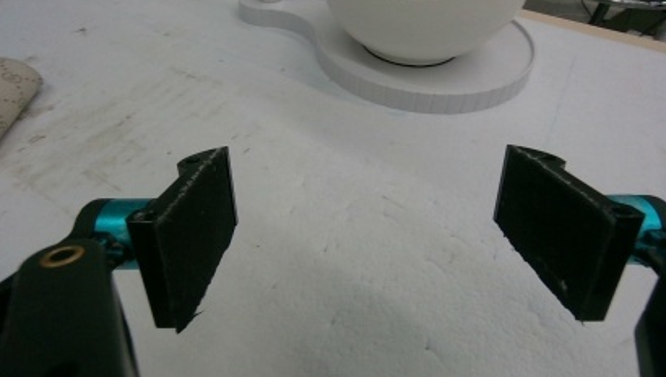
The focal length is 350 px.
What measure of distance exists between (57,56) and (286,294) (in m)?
0.276

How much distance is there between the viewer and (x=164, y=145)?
0.207m

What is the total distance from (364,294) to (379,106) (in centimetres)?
13.2

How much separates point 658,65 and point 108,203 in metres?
0.378

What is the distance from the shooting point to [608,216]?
6.9 centimetres

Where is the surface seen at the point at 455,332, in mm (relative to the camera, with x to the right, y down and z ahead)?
(48, 56, 137)

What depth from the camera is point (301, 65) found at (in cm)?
26.5

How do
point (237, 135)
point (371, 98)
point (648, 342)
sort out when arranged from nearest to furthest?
point (648, 342)
point (237, 135)
point (371, 98)

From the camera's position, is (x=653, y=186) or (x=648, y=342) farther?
(x=653, y=186)

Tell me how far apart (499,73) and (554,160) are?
6.69 inches

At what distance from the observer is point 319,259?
0.518 feet

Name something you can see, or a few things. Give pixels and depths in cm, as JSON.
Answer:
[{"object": "white bowl", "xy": [424, 20], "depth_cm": 19.4}]

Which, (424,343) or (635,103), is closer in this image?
(424,343)

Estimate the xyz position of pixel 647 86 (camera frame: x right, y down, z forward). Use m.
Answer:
(0.230, -0.074, 0.253)

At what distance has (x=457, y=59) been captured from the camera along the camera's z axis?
249 millimetres

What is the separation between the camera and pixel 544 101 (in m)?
0.239

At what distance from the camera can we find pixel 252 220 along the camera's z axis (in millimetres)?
172

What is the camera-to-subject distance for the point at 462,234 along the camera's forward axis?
0.545 feet
